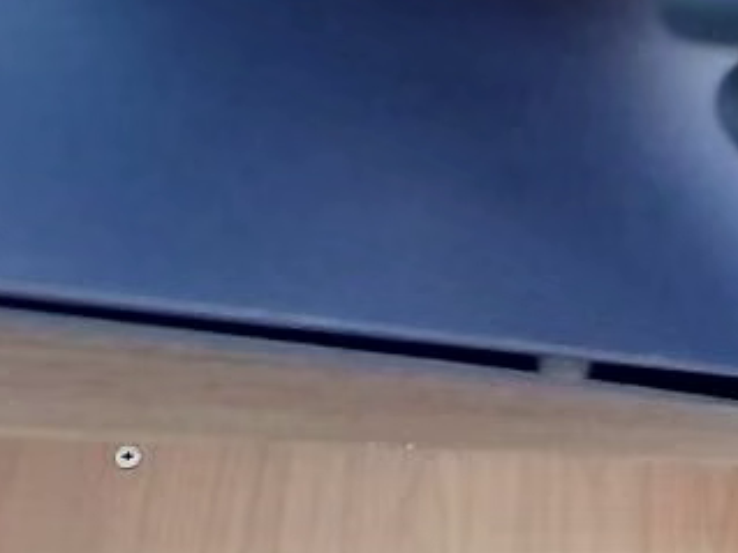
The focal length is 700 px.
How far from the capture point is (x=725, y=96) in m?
0.057

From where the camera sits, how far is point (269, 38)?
68mm

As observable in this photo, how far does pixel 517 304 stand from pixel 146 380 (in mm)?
38

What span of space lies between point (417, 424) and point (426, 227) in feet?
0.093

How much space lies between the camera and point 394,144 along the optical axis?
69mm

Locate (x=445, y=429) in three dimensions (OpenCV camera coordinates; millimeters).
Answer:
(10, 19, 87)

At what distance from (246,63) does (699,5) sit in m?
0.040

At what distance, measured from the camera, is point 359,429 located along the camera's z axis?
0.087 meters

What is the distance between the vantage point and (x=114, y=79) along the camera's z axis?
0.214 feet

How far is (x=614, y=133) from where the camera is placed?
7.5 cm

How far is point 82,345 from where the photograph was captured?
0.071 meters

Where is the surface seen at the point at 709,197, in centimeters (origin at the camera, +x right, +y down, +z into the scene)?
(3.9, -0.9, 7.6)

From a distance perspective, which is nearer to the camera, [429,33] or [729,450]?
[429,33]

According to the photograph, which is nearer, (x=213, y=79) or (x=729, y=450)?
(x=213, y=79)

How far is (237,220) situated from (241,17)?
20mm

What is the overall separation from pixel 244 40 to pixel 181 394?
0.121 ft

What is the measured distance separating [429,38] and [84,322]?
42 millimetres

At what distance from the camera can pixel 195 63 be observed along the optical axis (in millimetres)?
66

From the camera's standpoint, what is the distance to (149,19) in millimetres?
67

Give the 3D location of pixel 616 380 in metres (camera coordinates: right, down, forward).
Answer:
(0.028, 0.012, 0.077)
